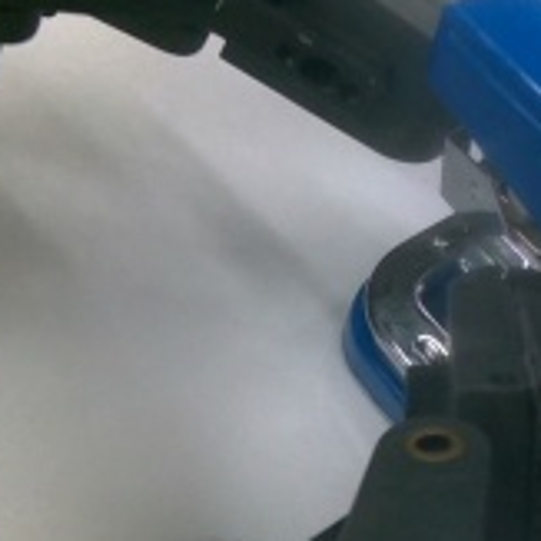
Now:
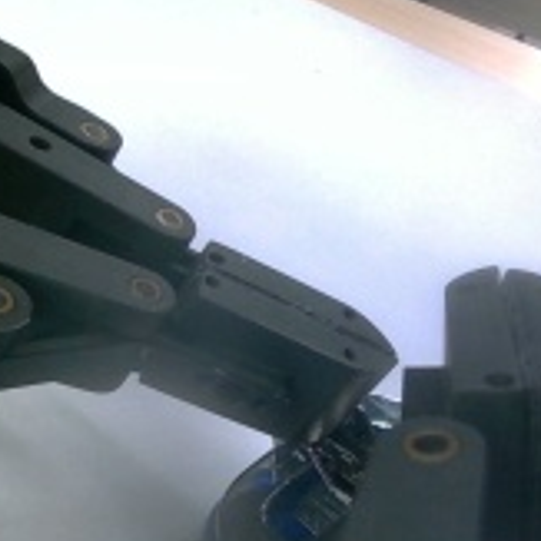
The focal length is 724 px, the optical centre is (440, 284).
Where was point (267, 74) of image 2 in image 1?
out of view
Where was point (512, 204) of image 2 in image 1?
out of view
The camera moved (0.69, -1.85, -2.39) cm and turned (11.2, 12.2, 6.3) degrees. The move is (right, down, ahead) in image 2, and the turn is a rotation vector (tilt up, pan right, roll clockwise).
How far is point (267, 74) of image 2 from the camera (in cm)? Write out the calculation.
Same point in image 1: out of view, so can't triangulate
Depth by eye: about 32.5 cm
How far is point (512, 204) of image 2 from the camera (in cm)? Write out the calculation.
Same point in image 1: out of view, so can't triangulate
Depth by eye: about 26.4 cm
